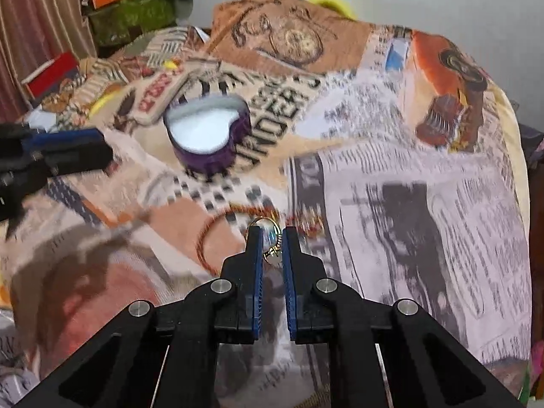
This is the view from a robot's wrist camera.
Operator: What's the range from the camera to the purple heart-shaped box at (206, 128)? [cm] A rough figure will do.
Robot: 29
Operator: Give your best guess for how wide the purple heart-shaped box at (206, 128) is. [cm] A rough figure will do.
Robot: 9
